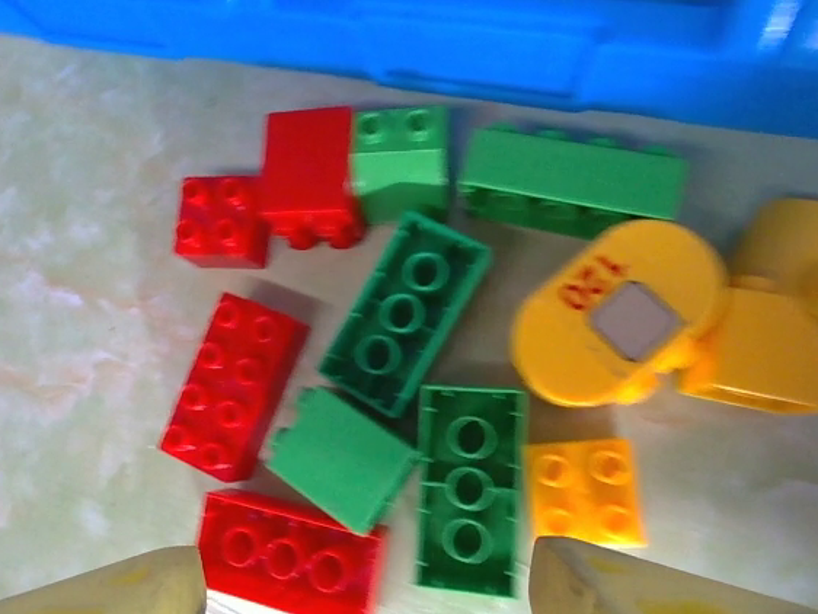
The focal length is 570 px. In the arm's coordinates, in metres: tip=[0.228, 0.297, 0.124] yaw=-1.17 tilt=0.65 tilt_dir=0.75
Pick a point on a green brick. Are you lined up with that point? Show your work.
Green brick: pixel (350, 466)
Where the gripper would land if lowered vertically: (441, 507)
Offset right in the picture ≈ -0.026 m
Offset up in the picture ≈ 0.014 m
Picture right, in the arm's axes = (cos(yaw), sin(yaw)) = (cos(-1.17), sin(-1.17)) = (0.390, -0.921)
Picture up, in the arm's axes = (-sin(yaw), cos(yaw)) = (0.921, 0.390)
Move = offset right × picture right + offset up × picture up = -0.026 × (0.390, -0.921) + 0.014 × (0.921, 0.390) = (0.003, 0.029) m
Target = tip + move = (0.228, 0.297) + (0.003, 0.029) = (0.231, 0.326) m
Distance to move = √(0.003² + 0.029²) = 0.029 m
Lined up (within 0.02 m)? 0.029 ≥ 0.02, so no
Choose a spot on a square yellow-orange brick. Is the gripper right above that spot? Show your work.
Square yellow-orange brick: pixel (580, 480)
Where the gripper would land if lowered vertically: (441, 507)
Offset right in the picture ≈ 0.043 m
Offset up in the picture ≈ 0.008 m
Picture right, in the arm's axes = (cos(yaw), sin(yaw)) = (cos(-1.17), sin(-1.17)) = (0.390, -0.921)
Picture up, in the arm's axes = (-sin(yaw), cos(yaw)) = (0.921, 0.390)
Move = offset right × picture right + offset up × picture up = 0.043 × (0.390, -0.921) + 0.008 × (0.921, 0.390) = (0.024, -0.036) m
Target = tip + move = (0.228, 0.297) + (0.024, -0.036) = (0.252, 0.261) m
Distance to move = √(0.024² + (-0.036)²) = 0.043 m
Lined up (within 0.02 m)? 0.043 ≥ 0.02, so no
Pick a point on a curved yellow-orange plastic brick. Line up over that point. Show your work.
Curved yellow-orange plastic brick: pixel (564, 360)
Where the gripper would land if lowered vertically: (441, 507)
Offset right in the picture ≈ 0.040 m
Offset up in the picture ≈ 0.044 m
Picture right, in the arm's axes = (cos(yaw), sin(yaw)) = (cos(-1.17), sin(-1.17)) = (0.390, -0.921)
Picture up, in the arm's axes = (-sin(yaw), cos(yaw)) = (0.921, 0.390)
Move = offset right × picture right + offset up × picture up = 0.040 × (0.390, -0.921) + 0.044 × (0.921, 0.390) = (0.056, -0.020) m
Target = tip + move = (0.228, 0.297) + (0.056, -0.020) = (0.284, 0.277) m
Distance to move = √(0.056² + (-0.020)²) = 0.059 m
Lined up to begin with (within 0.02 m)? 0.059 ≥ 0.02, so no
